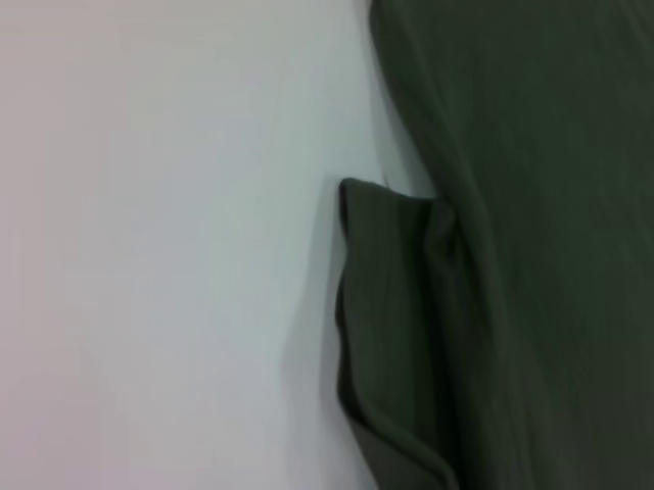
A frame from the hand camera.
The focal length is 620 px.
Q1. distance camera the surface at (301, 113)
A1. The camera is 24.9 cm from the surface at (301, 113).

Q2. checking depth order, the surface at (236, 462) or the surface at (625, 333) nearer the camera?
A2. Pretty sure it's the surface at (236, 462).

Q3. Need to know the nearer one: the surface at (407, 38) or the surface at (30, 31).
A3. The surface at (30, 31) sits closer.

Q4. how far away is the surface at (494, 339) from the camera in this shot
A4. 21.7 cm, roughly.

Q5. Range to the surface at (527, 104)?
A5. 31.3 cm, roughly.

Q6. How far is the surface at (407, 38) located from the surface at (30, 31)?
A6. Approximately 15.6 cm.

